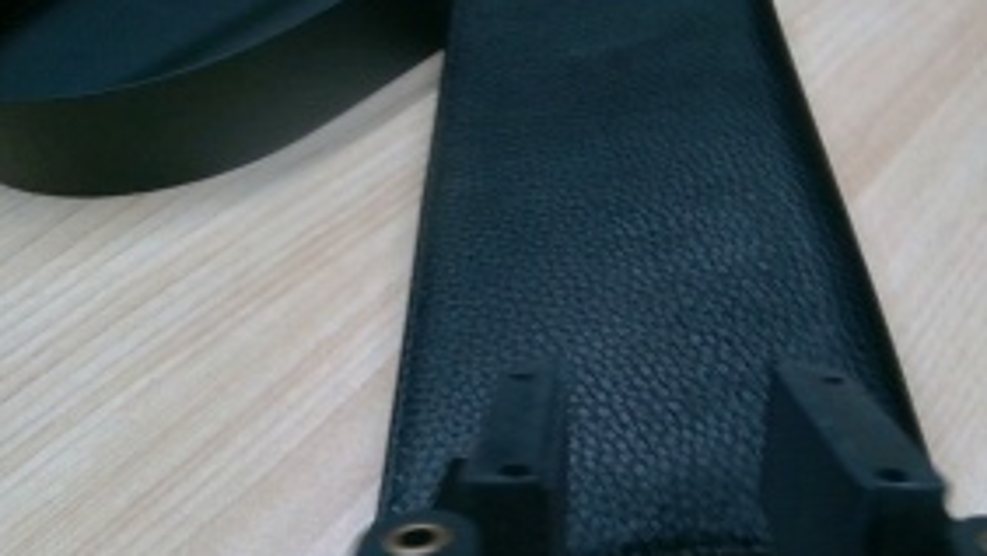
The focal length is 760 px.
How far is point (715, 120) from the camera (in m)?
0.188
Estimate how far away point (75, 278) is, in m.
0.193
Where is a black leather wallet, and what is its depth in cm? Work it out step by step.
Pixel: (638, 246)
Edges: (414, 296), (861, 265)
Size in the image = sqrt((861 - 414)^2 + (296 - 265)^2) = 448 px
Real size: about 9.5 cm
Depth = focal length * real size / size in the image = 760 * 9.5 / 448 = 16.1 cm
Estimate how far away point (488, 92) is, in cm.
20.1
